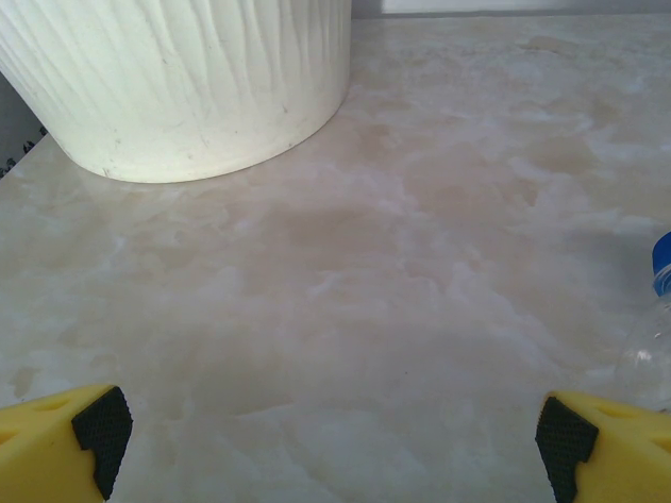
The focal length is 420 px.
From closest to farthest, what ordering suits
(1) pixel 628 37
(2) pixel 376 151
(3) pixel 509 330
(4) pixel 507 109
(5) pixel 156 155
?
(3) pixel 509 330
(5) pixel 156 155
(2) pixel 376 151
(4) pixel 507 109
(1) pixel 628 37

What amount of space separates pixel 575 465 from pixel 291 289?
0.439 feet

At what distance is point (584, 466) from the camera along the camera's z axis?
0.258ft

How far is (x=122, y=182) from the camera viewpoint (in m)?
0.26

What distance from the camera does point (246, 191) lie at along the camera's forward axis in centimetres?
24.2

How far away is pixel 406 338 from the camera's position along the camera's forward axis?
17.4cm

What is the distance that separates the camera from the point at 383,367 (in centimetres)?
16.6

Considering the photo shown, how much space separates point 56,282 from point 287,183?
13.2cm

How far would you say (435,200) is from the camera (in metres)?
0.23

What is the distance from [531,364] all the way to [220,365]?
12.4cm

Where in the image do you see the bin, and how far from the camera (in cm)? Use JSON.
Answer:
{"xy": [186, 83], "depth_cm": 20.3}

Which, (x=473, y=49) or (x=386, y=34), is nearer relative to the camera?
(x=473, y=49)

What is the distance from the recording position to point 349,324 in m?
0.18

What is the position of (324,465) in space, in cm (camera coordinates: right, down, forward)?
(-0.4, 7.4, 14.4)

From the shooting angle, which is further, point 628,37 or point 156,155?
point 628,37

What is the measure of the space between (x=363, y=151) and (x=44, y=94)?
0.570ft

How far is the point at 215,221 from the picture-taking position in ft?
0.75

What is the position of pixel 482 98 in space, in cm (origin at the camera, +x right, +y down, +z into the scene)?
(10.1, -10.5, 29.0)
